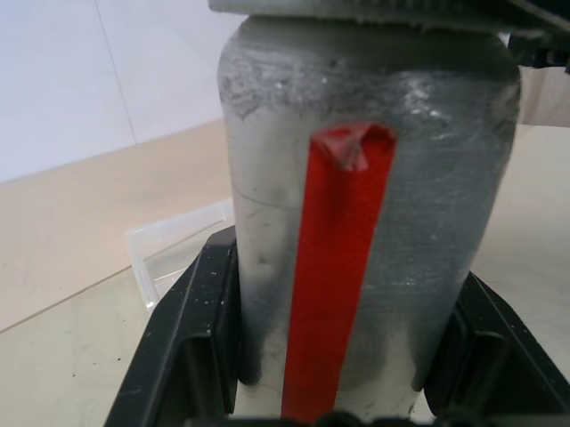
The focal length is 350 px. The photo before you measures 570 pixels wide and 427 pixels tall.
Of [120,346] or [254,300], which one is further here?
[120,346]

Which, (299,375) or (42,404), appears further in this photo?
(42,404)

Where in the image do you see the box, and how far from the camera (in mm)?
(179, 244), 291 mm

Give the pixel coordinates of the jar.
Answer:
[364, 204]

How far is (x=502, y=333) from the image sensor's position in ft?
0.199

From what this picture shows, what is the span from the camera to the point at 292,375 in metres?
0.064

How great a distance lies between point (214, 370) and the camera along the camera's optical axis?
0.198 feet

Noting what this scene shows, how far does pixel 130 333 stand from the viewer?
227mm

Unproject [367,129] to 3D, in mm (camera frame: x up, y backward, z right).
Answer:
(12, -51, 12)

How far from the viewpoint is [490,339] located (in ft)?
0.198

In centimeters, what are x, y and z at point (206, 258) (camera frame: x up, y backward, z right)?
(-1.0, -7.2, -1.6)

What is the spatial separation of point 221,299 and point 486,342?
4.8cm

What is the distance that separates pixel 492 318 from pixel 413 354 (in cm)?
1.6

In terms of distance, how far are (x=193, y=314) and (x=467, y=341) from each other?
4.9cm

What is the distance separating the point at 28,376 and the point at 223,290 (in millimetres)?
212

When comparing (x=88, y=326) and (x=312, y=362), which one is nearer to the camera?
(x=312, y=362)

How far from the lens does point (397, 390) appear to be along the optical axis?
0.068m

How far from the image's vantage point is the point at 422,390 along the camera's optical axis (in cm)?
7.2

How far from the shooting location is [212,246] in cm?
7.5
